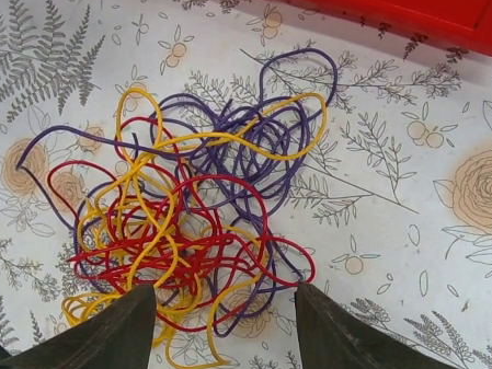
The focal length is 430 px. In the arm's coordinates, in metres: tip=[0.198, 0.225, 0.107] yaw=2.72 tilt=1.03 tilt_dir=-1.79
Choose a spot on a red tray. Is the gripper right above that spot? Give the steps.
Red tray: at (472, 9)
Going straight down, the gripper lands at: (279, 292)
Gap right in the image ≈ 0.094 m
Gap up in the image ≈ 0.121 m
Image right, in the arm's axes = (cos(yaw), sin(yaw)) = (cos(2.72), sin(2.72)) = (-0.912, 0.409)
Image up, in the arm's axes = (-sin(yaw), cos(yaw)) = (-0.409, -0.912)
Move = gap right × image right + gap up × image up = 0.094 × (-0.912, 0.409) + 0.121 × (-0.409, -0.912) = (-0.135, -0.072) m
Goal = tip + move = (0.198, 0.225) + (-0.135, -0.072) = (0.063, 0.153) m
Distance to move = √((-0.135)² + (-0.072)²) = 0.153 m
Lined up (within 0.02 m)? 0.153 ≥ 0.02, so no
